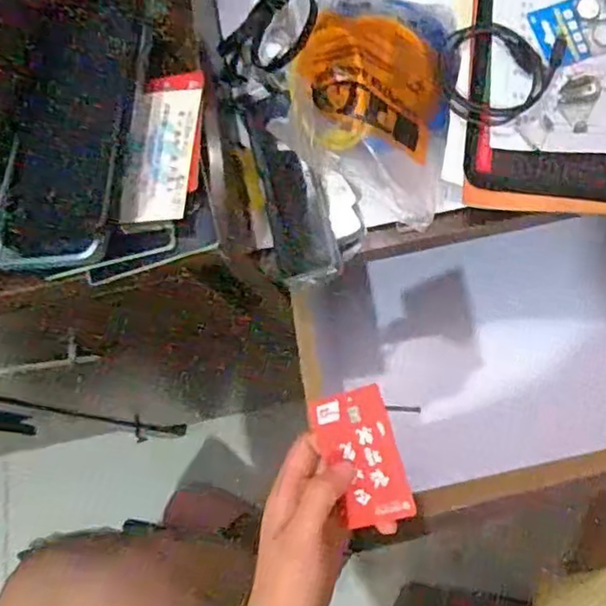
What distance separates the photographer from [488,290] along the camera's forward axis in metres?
0.57

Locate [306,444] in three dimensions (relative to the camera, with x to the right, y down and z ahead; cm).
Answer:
(0.7, 9.2, 42.9)

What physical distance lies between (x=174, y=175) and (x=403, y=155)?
155 mm

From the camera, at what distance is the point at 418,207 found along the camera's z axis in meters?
0.44

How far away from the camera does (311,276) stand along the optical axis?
47.6 cm

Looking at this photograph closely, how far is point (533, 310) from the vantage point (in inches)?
21.90

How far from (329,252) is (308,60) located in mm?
137

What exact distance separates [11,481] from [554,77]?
1112mm

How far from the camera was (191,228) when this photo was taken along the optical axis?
15.66 inches

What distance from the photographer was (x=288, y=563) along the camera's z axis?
392 millimetres

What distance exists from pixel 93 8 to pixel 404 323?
0.36m

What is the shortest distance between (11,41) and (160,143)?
0.16 metres

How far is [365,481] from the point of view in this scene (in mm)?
416

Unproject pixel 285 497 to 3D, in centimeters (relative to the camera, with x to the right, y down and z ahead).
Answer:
(-0.6, 12.0, 41.3)

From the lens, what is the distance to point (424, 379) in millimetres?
578

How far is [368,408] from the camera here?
0.41 metres

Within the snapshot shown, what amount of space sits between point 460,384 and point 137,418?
0.56 metres

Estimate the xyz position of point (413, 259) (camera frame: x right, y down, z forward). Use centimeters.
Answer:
(10.8, -4.1, 58.8)
